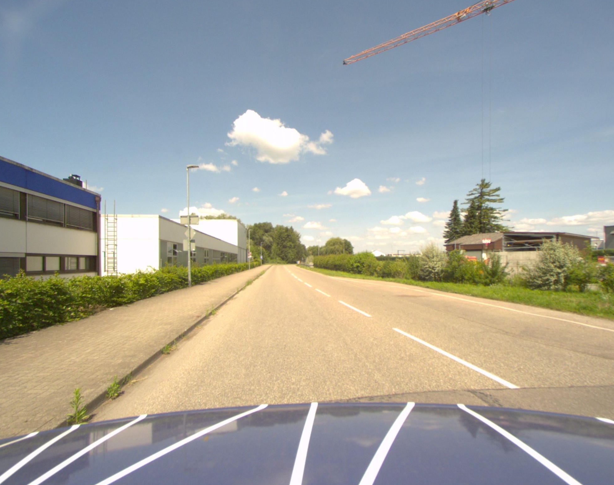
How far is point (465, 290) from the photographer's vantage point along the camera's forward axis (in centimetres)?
1405

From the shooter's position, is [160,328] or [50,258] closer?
[160,328]

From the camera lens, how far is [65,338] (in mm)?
5737

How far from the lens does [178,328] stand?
271 inches

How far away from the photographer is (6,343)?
5267 mm

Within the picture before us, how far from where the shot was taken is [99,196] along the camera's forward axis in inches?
730

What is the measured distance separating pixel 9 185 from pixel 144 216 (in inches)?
253

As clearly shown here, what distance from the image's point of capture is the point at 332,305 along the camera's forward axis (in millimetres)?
10138

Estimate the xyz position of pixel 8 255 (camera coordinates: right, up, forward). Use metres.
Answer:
(-12.49, -0.60, 12.33)

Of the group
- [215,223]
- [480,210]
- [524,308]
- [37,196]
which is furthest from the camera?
[480,210]

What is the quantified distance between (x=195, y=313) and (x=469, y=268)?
53.6ft

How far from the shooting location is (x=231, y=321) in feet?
26.5

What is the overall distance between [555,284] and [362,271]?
17.4 metres

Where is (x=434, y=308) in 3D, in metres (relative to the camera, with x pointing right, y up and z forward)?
(4.55, -2.37, 9.87)

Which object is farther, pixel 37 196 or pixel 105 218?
pixel 105 218

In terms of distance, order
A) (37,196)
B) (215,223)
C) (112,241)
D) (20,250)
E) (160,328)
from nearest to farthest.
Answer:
(160,328), (20,250), (37,196), (112,241), (215,223)

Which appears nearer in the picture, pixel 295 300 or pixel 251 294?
pixel 295 300

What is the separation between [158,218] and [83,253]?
14.4 feet

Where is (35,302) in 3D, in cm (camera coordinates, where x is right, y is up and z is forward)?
(-561, -125, 601)

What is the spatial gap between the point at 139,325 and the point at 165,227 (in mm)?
14141

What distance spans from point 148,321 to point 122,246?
13190mm

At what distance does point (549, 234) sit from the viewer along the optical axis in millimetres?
32654

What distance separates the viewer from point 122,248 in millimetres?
18258
